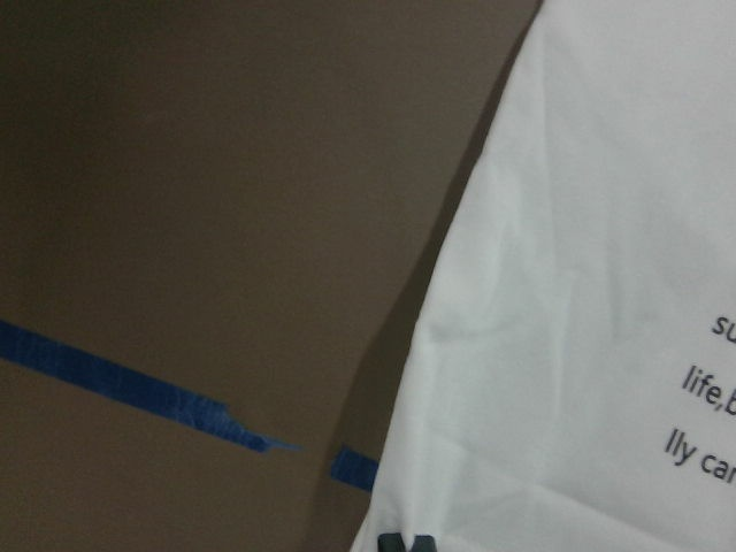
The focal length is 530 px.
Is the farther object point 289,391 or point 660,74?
point 660,74

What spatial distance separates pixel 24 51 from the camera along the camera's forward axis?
152 millimetres

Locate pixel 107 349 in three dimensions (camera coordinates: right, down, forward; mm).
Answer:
(-76, 20, 157)

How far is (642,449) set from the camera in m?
0.19

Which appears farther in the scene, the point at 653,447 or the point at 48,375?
the point at 653,447

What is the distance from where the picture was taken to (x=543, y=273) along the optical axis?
179 millimetres

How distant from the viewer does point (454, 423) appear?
172mm

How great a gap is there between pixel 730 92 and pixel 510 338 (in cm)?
12.2

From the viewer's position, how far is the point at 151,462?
0.16 meters

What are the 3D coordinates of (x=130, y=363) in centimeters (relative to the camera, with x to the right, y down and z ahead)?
(-7.0, 2.5, 15.8)

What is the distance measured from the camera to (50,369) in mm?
154

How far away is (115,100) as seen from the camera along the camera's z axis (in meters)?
0.16

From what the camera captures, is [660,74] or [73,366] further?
[660,74]

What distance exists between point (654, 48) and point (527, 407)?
0.435ft

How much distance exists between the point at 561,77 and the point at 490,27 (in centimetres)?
3.0

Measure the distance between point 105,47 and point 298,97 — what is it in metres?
0.06

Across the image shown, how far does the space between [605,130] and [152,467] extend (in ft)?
0.60

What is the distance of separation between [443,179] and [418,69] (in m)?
0.04

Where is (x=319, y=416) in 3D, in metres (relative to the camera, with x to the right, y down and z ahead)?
(-0.015, 0.043, 0.168)

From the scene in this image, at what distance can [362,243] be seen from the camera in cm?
17.0

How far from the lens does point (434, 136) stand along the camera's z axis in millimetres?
174
